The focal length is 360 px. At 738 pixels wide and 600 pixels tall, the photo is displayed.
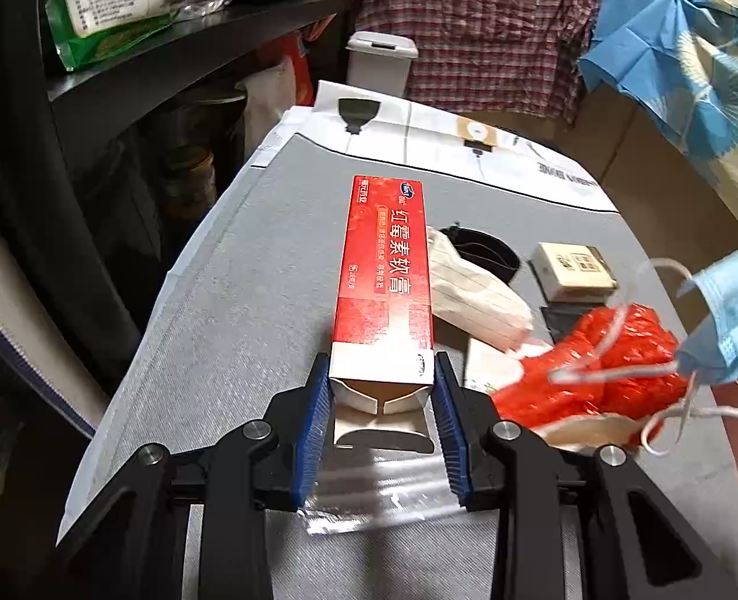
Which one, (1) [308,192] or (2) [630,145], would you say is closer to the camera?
(1) [308,192]

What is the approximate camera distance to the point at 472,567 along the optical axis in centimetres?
14.2

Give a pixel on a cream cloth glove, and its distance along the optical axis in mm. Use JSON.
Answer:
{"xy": [477, 293], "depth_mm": 220}

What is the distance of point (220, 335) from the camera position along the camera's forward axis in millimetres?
205

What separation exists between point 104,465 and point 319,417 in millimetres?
137

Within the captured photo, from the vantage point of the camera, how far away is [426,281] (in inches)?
5.22

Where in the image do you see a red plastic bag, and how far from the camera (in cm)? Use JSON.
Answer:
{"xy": [635, 341], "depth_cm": 16.0}

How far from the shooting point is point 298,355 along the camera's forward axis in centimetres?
21.1

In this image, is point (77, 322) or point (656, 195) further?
point (656, 195)

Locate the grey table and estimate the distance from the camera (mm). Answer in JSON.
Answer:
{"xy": [259, 289], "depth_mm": 235}

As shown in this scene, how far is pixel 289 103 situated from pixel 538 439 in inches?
27.73

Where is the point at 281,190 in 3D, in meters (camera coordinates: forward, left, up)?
(0.303, 0.079, 0.096)

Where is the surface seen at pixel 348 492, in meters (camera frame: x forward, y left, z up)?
(0.164, 0.011, -0.097)

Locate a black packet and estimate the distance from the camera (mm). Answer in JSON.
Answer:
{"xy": [562, 314], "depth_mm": 267}

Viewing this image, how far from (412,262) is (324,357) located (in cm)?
5.0

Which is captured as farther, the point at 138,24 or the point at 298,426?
the point at 138,24

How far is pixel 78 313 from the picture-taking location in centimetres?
15.3

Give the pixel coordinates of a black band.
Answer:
(479, 253)

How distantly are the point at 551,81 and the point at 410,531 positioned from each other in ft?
4.216

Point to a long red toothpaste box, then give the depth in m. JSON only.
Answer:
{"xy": [386, 265], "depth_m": 0.136}

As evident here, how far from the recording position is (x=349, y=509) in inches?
6.22

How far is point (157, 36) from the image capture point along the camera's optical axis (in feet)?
0.561

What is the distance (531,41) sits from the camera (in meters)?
0.869
